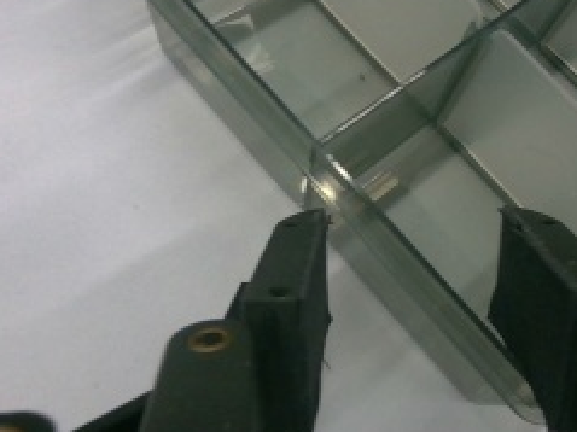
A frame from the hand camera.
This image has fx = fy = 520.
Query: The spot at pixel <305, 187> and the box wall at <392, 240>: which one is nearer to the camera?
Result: The box wall at <392, 240>
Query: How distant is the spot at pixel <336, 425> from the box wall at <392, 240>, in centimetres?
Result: 5.2cm
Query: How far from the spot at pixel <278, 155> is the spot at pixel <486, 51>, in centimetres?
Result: 5.4cm
